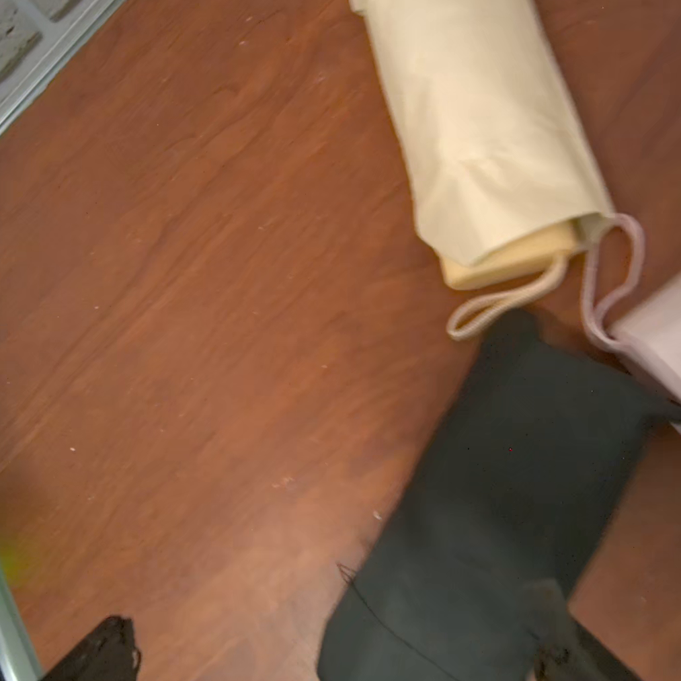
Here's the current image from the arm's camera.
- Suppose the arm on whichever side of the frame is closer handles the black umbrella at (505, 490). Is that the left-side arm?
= no
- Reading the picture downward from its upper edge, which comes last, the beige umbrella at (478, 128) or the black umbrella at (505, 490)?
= the black umbrella
